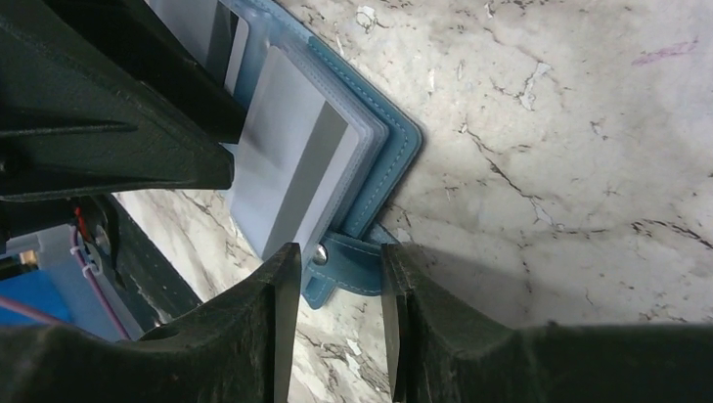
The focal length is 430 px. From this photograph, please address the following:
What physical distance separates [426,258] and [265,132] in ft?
0.258

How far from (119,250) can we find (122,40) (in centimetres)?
29.0

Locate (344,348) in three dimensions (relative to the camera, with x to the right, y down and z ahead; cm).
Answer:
(-0.5, 6.7, 19.4)

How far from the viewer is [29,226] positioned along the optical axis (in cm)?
39.9

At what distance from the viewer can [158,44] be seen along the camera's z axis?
6.20 inches

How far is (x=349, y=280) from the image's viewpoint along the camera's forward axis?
0.161 meters

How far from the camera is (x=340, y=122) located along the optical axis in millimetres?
137

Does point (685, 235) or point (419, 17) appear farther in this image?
point (419, 17)

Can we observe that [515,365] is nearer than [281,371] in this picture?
Yes

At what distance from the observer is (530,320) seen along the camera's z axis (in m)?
0.125

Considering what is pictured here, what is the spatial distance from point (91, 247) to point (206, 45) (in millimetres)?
381

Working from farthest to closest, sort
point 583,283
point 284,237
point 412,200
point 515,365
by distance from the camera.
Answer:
point 284,237
point 412,200
point 583,283
point 515,365

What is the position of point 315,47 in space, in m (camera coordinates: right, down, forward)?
(-0.015, -0.055, 0.150)

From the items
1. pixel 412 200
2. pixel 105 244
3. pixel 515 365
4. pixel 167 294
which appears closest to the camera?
pixel 515 365

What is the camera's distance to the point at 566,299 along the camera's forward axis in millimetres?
115

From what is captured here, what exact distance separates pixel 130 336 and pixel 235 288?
42.6 cm

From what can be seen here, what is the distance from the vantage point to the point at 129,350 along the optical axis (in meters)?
0.043

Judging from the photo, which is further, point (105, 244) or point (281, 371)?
point (105, 244)

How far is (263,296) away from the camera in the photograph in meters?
0.095

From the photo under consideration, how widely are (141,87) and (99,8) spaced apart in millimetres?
42

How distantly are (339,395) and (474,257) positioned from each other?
0.118m

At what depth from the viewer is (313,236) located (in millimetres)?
159

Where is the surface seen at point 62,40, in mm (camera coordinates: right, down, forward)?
(-84, -46, 120)
